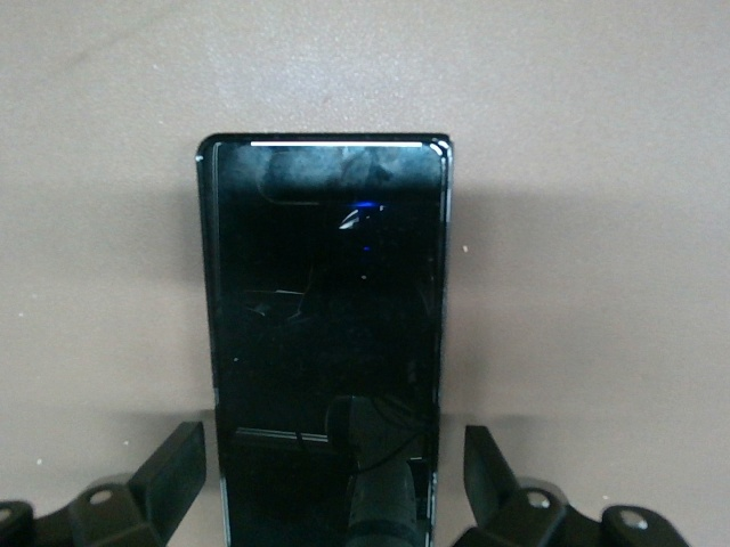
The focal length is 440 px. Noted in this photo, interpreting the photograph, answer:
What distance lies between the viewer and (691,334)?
144 millimetres

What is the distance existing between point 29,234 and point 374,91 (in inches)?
4.62

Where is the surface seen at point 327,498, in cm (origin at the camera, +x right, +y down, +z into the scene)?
(-1.3, 7.5, 14.6)

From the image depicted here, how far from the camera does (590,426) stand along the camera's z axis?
15.2 cm

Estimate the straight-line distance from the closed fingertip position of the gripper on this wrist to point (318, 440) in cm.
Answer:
2.3

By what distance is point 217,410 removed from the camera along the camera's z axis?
0.14 metres

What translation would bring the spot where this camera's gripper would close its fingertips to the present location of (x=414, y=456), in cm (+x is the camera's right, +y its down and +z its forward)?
(2.6, -0.1, -2.0)

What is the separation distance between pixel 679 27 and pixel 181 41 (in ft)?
0.46

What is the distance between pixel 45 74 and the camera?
0.13m

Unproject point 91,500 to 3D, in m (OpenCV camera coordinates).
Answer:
(-0.065, 0.053, 0.103)

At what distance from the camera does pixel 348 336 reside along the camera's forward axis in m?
0.14

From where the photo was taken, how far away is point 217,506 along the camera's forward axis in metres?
0.16

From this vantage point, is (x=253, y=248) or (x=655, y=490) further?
(x=655, y=490)

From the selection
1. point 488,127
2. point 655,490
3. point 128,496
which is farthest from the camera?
point 655,490

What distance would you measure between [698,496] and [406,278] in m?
0.14

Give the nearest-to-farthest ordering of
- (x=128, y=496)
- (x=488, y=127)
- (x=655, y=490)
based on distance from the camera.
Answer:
(x=128, y=496) < (x=488, y=127) < (x=655, y=490)

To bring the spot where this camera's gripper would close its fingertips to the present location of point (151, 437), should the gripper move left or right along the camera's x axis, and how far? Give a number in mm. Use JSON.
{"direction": "left", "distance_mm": 66}

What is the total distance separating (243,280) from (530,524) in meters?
0.10

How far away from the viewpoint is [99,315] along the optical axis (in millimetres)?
145

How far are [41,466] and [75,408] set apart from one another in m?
0.03

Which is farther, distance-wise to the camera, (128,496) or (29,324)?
(29,324)

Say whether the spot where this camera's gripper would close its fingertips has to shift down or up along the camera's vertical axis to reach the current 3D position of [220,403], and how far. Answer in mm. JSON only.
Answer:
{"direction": "up", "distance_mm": 18}

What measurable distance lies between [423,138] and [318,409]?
0.290 ft

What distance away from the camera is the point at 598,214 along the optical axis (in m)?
0.14

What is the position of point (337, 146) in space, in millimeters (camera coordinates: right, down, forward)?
(-9, -36, 123)

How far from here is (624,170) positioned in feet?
0.43

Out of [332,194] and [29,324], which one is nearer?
[332,194]
